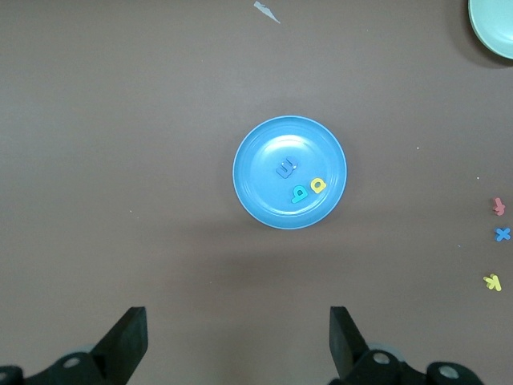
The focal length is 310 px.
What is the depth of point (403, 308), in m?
0.596
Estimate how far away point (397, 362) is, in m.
0.103
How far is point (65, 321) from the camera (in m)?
0.618
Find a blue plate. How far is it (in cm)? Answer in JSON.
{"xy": [289, 164], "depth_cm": 55.2}
